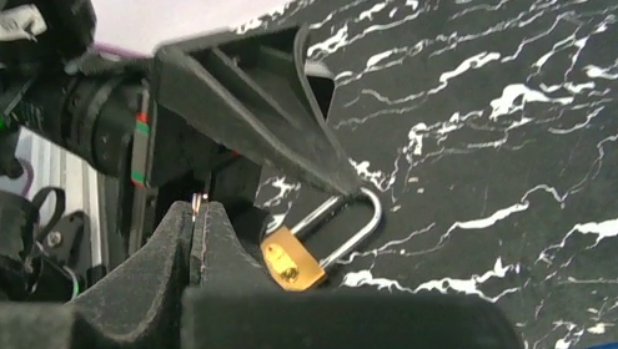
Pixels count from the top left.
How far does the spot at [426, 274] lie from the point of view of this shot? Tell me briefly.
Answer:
Somewhere near 39.9 cm.
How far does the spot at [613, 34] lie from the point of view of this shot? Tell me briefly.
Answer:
Somewhere near 47.0 cm.
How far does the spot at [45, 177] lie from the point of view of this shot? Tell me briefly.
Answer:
Somewhere near 58.8 cm.
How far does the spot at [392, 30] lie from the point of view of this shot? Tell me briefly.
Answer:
Somewhere near 54.8 cm.
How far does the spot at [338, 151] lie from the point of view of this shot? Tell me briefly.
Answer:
Somewhere near 19.5 cm.
